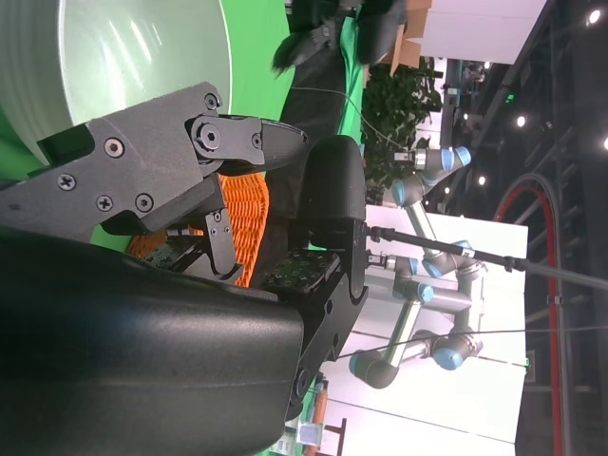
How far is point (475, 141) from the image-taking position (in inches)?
194.83

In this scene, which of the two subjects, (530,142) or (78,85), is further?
(530,142)

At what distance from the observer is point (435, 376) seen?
5.862ft

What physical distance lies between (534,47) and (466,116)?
1.09 meters

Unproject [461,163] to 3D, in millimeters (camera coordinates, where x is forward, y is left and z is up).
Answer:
(1309, -542, 226)

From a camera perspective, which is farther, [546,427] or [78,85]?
[546,427]

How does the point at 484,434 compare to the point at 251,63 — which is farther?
the point at 484,434

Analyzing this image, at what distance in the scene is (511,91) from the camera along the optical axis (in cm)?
466.8

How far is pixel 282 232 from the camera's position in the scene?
98.3 centimetres

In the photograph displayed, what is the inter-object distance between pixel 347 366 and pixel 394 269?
608 mm

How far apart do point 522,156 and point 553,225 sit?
131.5cm

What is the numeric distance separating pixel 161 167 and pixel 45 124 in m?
0.14

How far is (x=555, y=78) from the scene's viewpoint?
398.8cm

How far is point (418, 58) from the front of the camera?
2279mm

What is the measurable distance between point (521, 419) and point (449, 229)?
8.688ft

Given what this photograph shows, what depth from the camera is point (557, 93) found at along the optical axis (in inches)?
155.00

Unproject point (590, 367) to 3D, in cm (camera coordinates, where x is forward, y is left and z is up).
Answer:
(294.8, -227.3, -113.1)

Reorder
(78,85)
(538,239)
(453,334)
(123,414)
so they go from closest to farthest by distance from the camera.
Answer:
(123,414) → (78,85) → (453,334) → (538,239)

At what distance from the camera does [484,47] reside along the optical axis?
2.39m

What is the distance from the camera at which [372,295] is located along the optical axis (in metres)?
1.70

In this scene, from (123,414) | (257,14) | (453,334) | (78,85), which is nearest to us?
(123,414)

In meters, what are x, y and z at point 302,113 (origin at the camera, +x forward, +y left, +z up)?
(1.108, 0.019, 0.342)

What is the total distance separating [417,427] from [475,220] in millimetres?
1093
